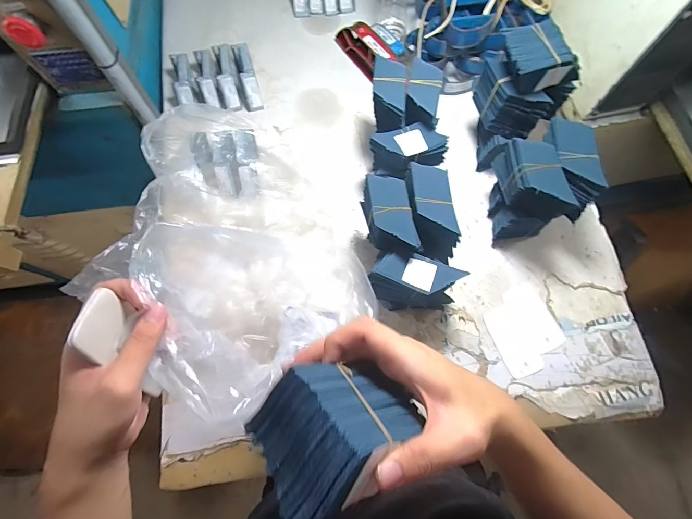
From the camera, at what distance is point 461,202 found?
1.932 feet

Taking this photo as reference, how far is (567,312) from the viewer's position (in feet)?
1.71

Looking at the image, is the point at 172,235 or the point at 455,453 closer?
the point at 455,453

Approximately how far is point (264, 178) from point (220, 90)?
0.22 m

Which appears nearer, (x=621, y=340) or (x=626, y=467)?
(x=621, y=340)

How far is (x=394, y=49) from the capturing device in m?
0.63

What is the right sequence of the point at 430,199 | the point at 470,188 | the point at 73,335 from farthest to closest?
the point at 470,188 → the point at 430,199 → the point at 73,335

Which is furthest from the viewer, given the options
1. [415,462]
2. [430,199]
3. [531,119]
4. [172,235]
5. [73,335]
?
[172,235]

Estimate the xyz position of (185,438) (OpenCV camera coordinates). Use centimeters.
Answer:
(-23.1, 25.8, 48.8)

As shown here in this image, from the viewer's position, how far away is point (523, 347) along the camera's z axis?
51.0cm

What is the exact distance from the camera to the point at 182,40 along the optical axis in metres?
0.73

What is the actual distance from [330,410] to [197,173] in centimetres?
46.7

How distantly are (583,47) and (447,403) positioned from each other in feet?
1.99

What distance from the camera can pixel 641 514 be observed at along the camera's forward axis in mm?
1188

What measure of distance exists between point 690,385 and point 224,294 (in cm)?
180.7

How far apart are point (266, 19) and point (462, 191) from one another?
22.80 inches

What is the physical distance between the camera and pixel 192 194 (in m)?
0.52

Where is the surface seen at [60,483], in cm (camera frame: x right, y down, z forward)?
(-19.9, 15.6, 23.6)

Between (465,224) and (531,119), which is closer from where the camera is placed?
(531,119)

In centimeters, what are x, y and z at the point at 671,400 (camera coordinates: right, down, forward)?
(134.6, 58.4, 139.9)

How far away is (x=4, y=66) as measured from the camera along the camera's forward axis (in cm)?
56.5

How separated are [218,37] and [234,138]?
1.038 feet

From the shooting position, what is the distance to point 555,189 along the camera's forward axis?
0.42 metres
